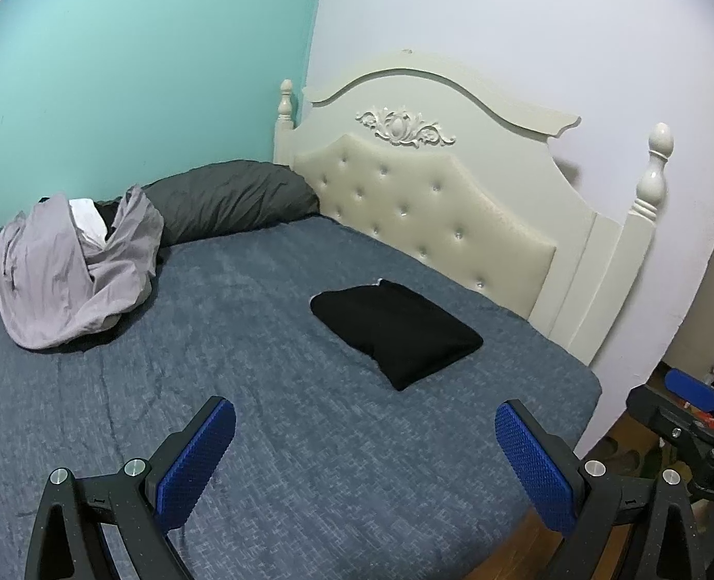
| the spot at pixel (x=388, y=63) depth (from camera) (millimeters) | 771 |
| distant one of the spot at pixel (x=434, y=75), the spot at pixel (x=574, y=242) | spot at pixel (x=434, y=75) |
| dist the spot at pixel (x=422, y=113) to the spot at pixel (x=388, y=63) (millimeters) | 210 |
